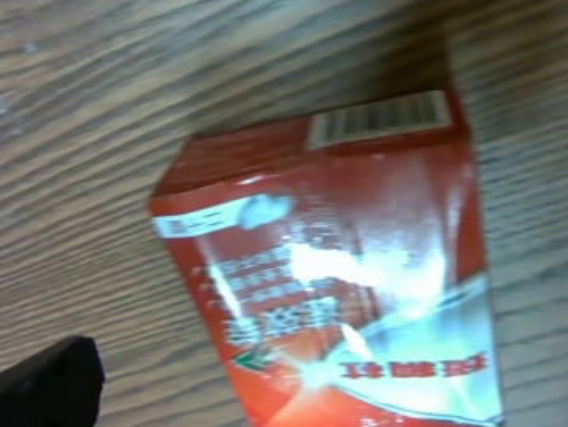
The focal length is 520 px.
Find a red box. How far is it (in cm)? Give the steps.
Position in the image: (329, 276)
Endpoints: (195, 306), (484, 255)
Size in pixels = √((484 - 195)² + (306 - 255)²) = 293 px
Actual size ≈ 6.9 cm
Depth = focal length · actual size / size in pixels = 520 · 6.9 / 293 = 12.2 cm
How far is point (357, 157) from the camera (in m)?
0.106
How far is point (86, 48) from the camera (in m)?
0.129
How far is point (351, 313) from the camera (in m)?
0.123
